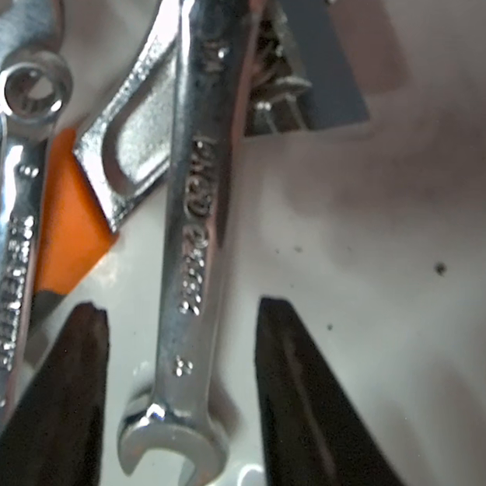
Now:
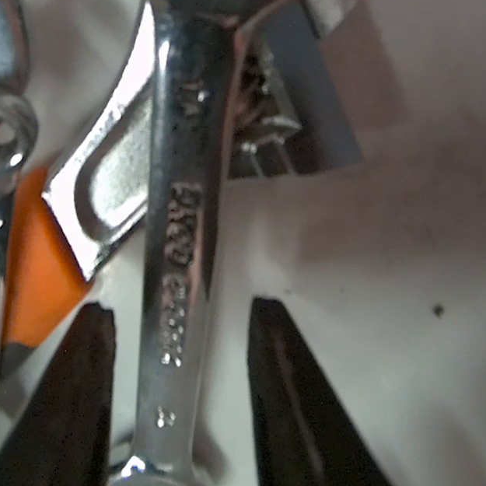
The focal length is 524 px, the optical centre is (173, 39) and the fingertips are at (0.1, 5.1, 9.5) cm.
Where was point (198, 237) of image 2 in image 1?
[215, 191]
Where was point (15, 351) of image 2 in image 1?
[46, 298]
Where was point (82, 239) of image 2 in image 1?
[109, 193]
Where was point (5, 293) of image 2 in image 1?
[38, 242]
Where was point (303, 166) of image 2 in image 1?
[314, 122]
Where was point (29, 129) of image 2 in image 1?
[65, 84]
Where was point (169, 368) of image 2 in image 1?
[187, 316]
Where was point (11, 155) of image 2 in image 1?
[49, 105]
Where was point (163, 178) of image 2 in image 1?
[185, 132]
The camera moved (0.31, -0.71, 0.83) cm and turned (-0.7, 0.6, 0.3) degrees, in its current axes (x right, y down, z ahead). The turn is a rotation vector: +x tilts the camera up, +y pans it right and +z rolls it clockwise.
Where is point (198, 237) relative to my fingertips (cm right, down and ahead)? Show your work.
Match in image 1: (215, 191)
Lens distortion: small
With the camera's turn undone = (215, 191) rotated by (0.7, -0.6, -0.3) degrees = (210, 184)
Parallax in y = 184 - 237 = -53 px
Pixels from centre = 184 - 39 = 145 px
Depth = (focal length · move down - pixels from centre · move ahead) / parallax = (524 · (-0.71) - 145 · 0.83) / (-53) = (-372.04 - 120.35) / (-53) = -492.39 / (-53) = 9.3 cm
Right of the camera ≈ 0.4 cm
Down from the camera ≈ 3.3 cm
From the fingertips = (right, down, depth) - fingertips = (0.4, 3.3, 9.3) - (0.1, 5.1, 9.5) = (0.3, -1.8, -0.2) cm
Between the fingers? maybe
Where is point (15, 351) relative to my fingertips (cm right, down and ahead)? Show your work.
Match in image 1: (46, 298)
Lens distortion: small
With the camera's turn undone = (46, 298) rotated by (0.7, -0.6, -0.3) degrees = (42, 291)
Parallax in y = 291 - 351 = -60 px
Pixels from centre = 291 - 39 = 252 px
Depth = (focal length · move down - pixels from centre · move ahead) / parallax = (524 · (-0.71) - 252 · 0.83) / (-60) = (-372.04 - 209.16) / (-60) = -581.2 / (-60) = 9.7 cm
Right of the camera ≈ -2.9 cm
Down from the camera ≈ 5.4 cm
From the fingertips = (right, down, depth) - fingertips = (-2.9, 5.4, 9.7) - (0.1, 5.1, 9.5) = (-3.0, 0.3, 0.2) cm
Between the fingers? maybe
